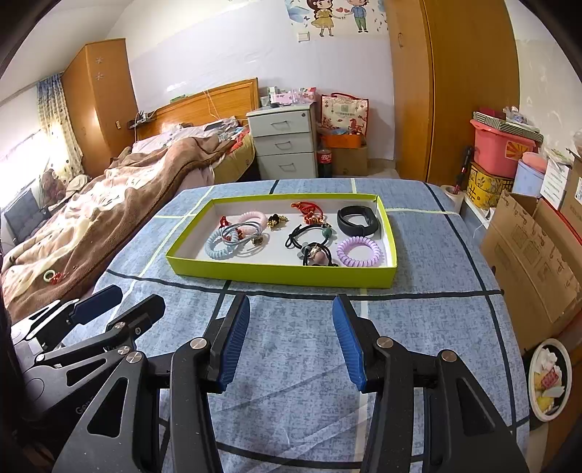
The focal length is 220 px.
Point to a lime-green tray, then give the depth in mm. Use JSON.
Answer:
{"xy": [280, 275], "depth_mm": 236}

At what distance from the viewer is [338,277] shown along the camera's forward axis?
0.732 ft

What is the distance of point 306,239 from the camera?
0.300m

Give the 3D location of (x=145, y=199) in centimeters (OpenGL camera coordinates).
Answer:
(-53.5, 16.7, -69.7)

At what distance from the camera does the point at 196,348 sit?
0.242ft

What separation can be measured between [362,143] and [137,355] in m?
1.742

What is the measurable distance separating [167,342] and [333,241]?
23.9cm

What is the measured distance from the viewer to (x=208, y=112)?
159.4cm

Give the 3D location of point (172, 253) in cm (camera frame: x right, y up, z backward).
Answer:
(-16.0, -1.2, -27.7)

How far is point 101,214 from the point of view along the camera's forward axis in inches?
24.17

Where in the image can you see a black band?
(358, 220)

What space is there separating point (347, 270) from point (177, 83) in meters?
2.323

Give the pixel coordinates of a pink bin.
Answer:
(502, 146)

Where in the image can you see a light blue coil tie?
(222, 247)

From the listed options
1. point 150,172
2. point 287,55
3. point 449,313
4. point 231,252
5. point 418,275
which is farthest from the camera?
point 287,55

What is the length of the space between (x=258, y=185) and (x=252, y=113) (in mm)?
1041

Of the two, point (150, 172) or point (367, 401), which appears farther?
point (150, 172)

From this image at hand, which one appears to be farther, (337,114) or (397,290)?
(337,114)

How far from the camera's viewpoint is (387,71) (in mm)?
1194

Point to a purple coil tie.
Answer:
(360,251)

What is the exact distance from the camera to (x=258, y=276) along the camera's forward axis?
0.805ft

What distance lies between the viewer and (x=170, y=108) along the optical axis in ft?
5.316
